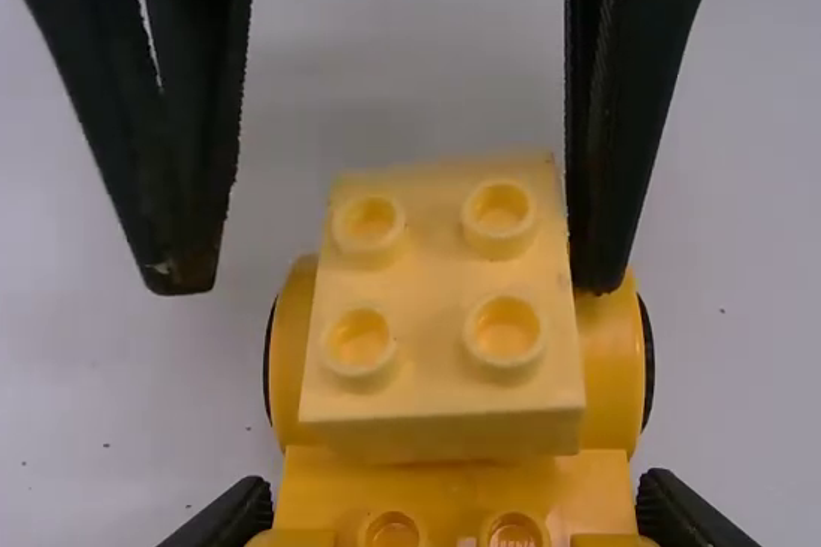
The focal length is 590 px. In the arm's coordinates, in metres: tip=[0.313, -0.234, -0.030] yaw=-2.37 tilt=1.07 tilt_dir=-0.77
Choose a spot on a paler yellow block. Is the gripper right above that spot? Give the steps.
Paler yellow block: pixel (446, 313)
Spot straight below the gripper: (453, 507)
Error right in the picture: about 0.002 m
Error up in the picture: about 0.012 m
Picture right, in the arm's axes = (cos(yaw), sin(yaw)) = (cos(-2.37), sin(-2.37)) = (-0.717, -0.697)
Picture up, in the arm's axes = (-sin(yaw), cos(yaw)) = (0.697, -0.717)
Move = error right * picture right + error up * picture up = 0.002 * (-0.717, -0.697) + 0.012 * (0.697, -0.717) = (0.007, -0.010) m
Target = tip + move = (0.313, -0.234) + (0.007, -0.010) = (0.320, -0.244) m
Length of the move = sqrt(0.007^2 + (-0.010)^2) = 0.012 m
Lined up (within 0.02 m)? 0.012 < 0.02, so yes
